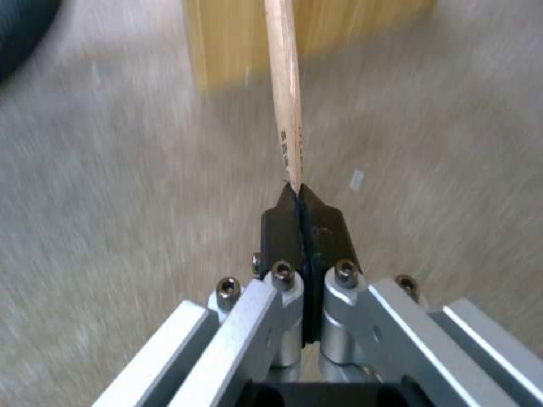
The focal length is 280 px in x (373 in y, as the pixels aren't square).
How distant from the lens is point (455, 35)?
0.46 meters

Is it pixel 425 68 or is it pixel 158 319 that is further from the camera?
pixel 425 68

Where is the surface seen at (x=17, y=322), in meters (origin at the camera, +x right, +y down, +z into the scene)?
(-0.239, 0.084, 0.252)

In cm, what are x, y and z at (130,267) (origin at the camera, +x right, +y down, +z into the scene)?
(-14.6, 5.0, 27.9)

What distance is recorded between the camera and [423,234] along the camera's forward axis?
0.32 m

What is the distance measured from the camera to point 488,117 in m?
0.40

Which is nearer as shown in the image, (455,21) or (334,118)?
(334,118)

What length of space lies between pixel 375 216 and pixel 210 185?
19.8 cm

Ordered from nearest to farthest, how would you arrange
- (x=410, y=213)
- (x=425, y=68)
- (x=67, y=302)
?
(x=67, y=302) → (x=410, y=213) → (x=425, y=68)

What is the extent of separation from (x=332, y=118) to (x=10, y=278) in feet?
1.25

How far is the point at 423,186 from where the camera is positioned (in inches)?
13.66

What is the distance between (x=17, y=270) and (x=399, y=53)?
53.1cm

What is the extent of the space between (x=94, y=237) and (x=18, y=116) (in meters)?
0.16

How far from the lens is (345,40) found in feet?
1.32

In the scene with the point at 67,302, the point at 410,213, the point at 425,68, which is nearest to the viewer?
the point at 67,302

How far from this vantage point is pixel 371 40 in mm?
432

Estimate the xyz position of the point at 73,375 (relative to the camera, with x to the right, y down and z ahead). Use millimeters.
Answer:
(-179, 116, 242)

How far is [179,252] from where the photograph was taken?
0.29 metres

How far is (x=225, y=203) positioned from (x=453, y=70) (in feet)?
1.28

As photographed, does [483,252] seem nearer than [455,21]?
Yes

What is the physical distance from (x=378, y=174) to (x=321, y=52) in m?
0.16

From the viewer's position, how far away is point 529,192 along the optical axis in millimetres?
358

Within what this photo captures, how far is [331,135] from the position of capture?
1.187ft
